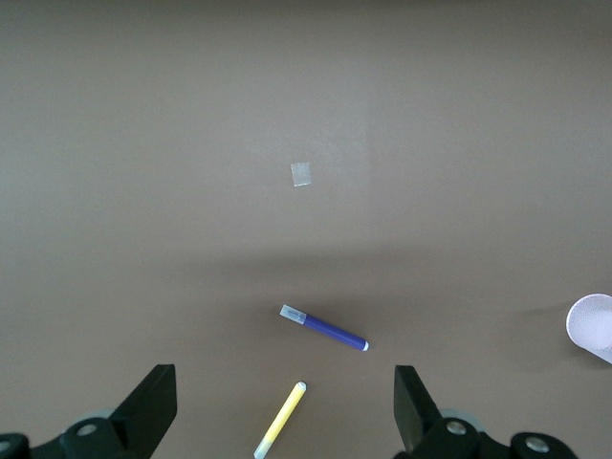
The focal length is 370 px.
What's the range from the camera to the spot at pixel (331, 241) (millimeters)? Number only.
511
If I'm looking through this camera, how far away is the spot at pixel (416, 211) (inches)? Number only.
19.9
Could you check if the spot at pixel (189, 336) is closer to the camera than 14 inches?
no
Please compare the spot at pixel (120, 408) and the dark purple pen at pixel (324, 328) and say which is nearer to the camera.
spot at pixel (120, 408)
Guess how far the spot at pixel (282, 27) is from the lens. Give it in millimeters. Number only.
484
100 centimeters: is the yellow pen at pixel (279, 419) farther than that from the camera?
no
